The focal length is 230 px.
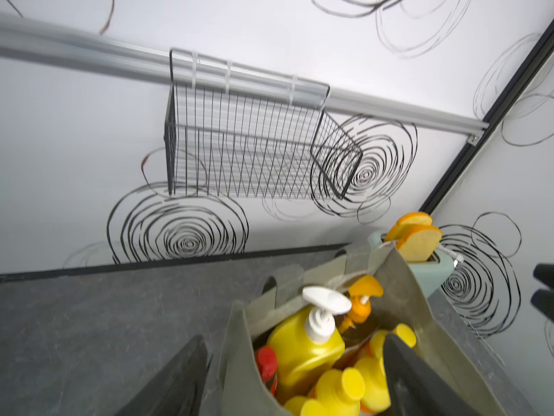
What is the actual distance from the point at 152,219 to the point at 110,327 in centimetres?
21.0

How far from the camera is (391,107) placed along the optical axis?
1.591 ft

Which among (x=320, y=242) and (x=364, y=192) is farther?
(x=320, y=242)

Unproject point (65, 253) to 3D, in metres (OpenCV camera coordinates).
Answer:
(-0.456, 0.094, 0.541)

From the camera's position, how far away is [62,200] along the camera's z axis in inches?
18.86

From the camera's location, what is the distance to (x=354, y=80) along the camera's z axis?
1.499 feet

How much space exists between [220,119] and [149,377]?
44.0 centimetres

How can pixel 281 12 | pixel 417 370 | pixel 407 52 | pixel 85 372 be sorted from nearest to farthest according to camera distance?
pixel 417 370 → pixel 281 12 → pixel 85 372 → pixel 407 52

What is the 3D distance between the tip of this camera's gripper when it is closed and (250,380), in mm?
143

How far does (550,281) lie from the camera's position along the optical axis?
213mm

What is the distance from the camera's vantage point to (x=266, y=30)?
0.377 meters

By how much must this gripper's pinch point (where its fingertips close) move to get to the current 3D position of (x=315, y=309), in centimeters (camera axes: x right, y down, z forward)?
(4.2, 6.9, 19.7)

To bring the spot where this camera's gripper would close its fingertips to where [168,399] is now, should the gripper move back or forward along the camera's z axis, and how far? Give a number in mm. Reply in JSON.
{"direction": "back", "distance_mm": 26}

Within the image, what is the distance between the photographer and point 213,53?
1.252 feet

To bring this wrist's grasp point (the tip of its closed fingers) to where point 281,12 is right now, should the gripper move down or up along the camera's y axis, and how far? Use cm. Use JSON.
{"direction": "up", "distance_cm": 33.7}

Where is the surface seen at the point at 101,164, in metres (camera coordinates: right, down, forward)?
(-0.323, -0.076, 0.457)

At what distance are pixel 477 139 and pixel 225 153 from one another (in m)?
0.692

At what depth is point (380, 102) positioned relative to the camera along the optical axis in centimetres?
47.5

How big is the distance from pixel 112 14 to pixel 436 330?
56.8 cm

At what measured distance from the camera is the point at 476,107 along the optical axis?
579 mm

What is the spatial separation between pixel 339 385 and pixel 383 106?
472mm

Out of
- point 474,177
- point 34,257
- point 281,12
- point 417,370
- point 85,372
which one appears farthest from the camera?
point 474,177

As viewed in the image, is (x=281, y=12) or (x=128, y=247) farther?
(x=128, y=247)

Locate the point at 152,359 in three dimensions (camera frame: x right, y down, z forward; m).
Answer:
(-0.222, 0.256, 0.434)

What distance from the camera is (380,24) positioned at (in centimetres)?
40.9

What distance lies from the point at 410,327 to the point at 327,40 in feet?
1.474

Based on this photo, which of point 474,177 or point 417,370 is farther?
point 474,177
